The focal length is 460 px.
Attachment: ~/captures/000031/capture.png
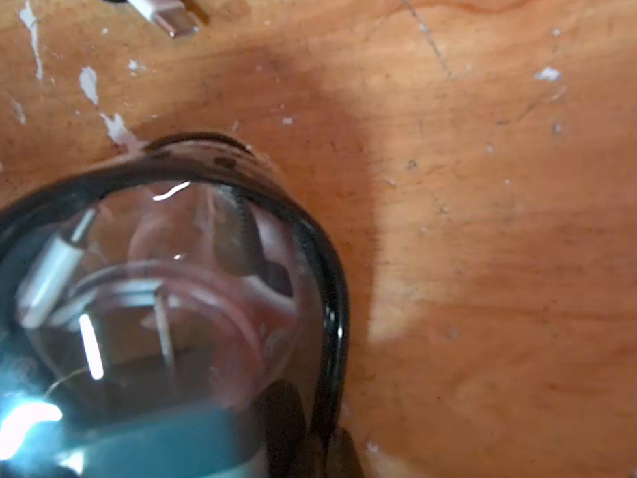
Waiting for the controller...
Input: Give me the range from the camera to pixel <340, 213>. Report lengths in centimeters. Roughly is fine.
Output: Roughly 10 centimeters from the viewpoint.
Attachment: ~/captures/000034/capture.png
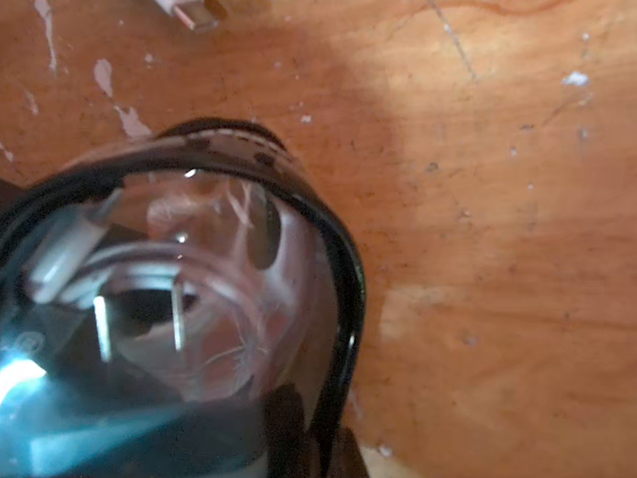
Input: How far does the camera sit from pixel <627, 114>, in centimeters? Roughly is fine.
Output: Approximately 8 centimeters.
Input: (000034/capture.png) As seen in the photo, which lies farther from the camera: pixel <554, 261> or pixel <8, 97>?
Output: Pixel <8, 97> is farther.
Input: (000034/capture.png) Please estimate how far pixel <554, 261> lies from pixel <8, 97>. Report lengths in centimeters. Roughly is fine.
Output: Looks like 15 centimeters.
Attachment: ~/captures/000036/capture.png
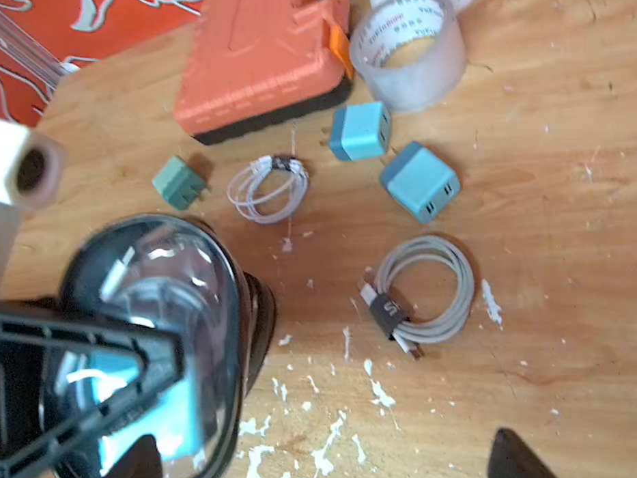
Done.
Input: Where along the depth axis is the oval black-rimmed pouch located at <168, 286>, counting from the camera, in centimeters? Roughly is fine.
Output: I'd estimate 19 centimeters.
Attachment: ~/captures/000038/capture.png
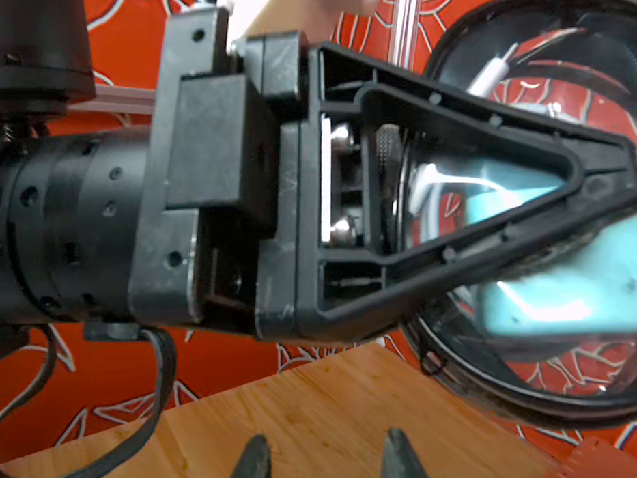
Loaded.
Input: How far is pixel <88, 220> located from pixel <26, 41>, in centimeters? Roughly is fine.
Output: About 6 centimeters, straight-line.
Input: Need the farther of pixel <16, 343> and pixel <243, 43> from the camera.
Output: Pixel <16, 343> is farther.
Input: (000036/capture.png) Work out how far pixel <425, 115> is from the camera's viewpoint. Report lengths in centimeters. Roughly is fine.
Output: It's roughly 39 centimeters from the lens.
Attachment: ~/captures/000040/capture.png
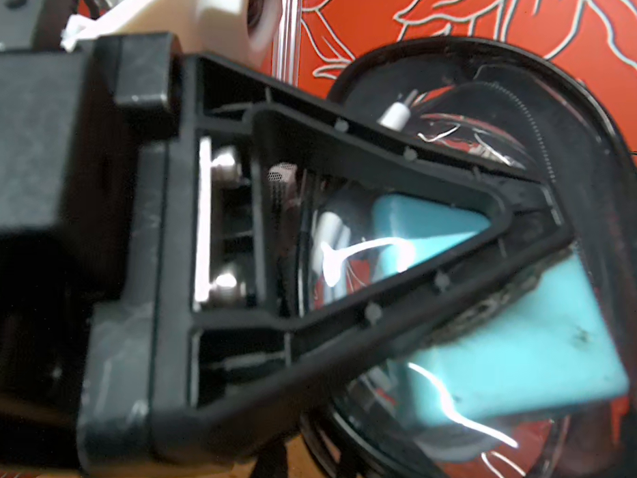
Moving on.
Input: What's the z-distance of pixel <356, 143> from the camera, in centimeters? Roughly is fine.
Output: The camera is 11 centimeters from pixel <356, 143>.
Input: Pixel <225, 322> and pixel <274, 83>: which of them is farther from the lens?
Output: It would be pixel <274, 83>.
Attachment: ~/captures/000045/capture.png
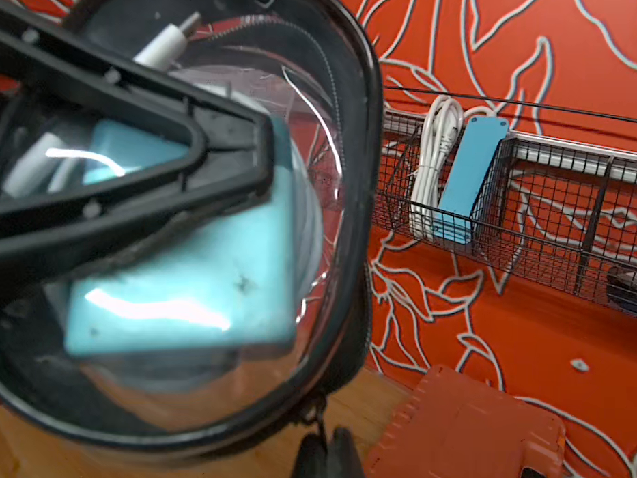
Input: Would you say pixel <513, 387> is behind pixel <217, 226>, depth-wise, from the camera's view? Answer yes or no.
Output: yes
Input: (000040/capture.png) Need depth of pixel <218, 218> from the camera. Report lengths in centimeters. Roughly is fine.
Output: Around 10 centimeters.
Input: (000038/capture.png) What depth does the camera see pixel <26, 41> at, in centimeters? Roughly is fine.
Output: Estimated at 14 centimeters.
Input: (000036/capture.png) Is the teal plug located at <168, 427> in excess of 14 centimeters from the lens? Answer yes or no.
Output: yes
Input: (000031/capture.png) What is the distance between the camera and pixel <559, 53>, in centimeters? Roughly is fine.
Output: 8 centimeters or so.
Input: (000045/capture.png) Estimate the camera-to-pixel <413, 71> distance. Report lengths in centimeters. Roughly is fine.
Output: 67 centimeters from the camera.
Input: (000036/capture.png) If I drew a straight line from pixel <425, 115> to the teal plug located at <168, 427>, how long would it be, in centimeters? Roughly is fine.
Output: ~31 centimeters
